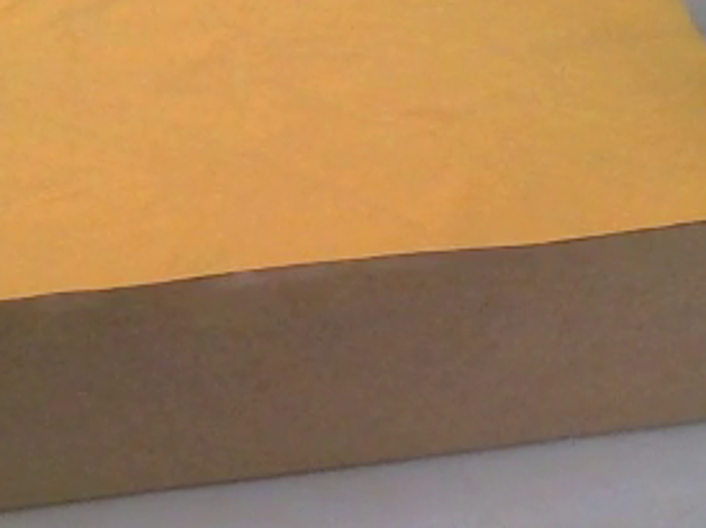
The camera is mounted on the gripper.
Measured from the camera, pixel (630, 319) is 17.1 centimeters away.
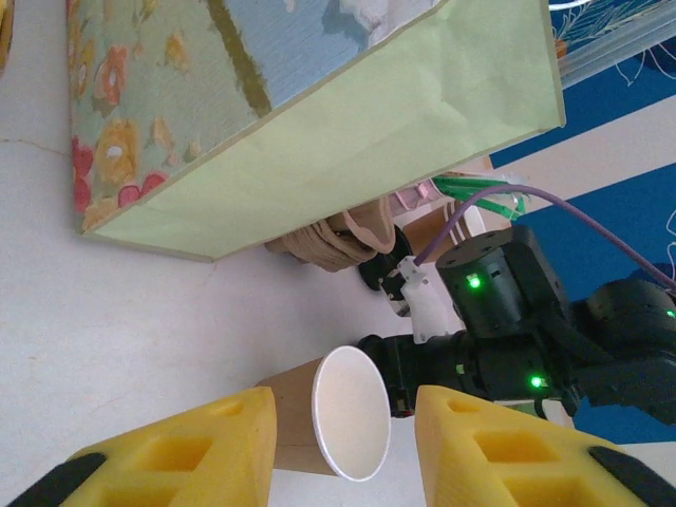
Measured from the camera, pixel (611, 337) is 25.6 centimeters away.
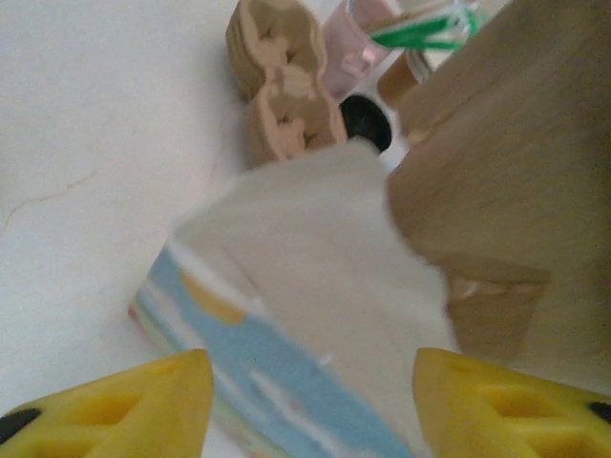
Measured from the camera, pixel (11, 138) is 32.9 centimeters away.
